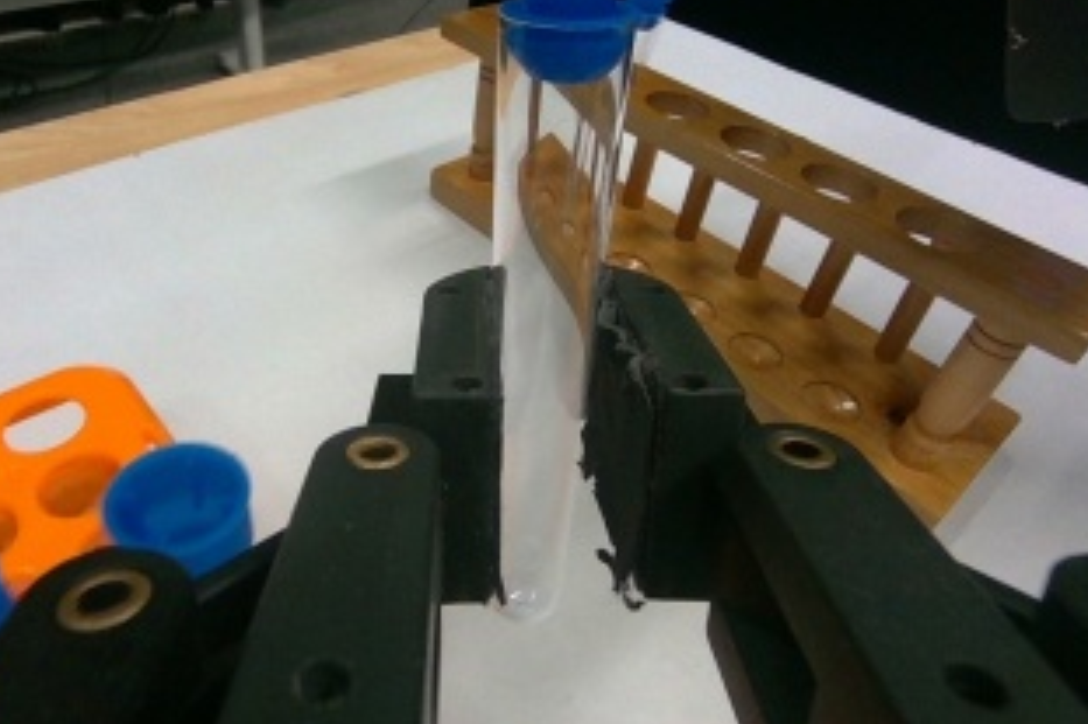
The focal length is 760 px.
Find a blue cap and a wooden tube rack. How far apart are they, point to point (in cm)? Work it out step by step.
Blue cap: pixel (176, 508), depth ~ 8.4 cm
Wooden tube rack: pixel (830, 368), depth ~ 26.8 cm
Offset in the image plane ~ 15.9 cm
Depth offset = 26.8 - 8.4 = 18.4 cm
Total distance = sqrt(offset in the image plane**2 + depth offset**2) = sqrt(15.9**2 + 18.4**2) = 24.3 cm
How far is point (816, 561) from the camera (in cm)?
5.7
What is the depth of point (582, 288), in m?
0.08
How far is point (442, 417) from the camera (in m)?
0.08
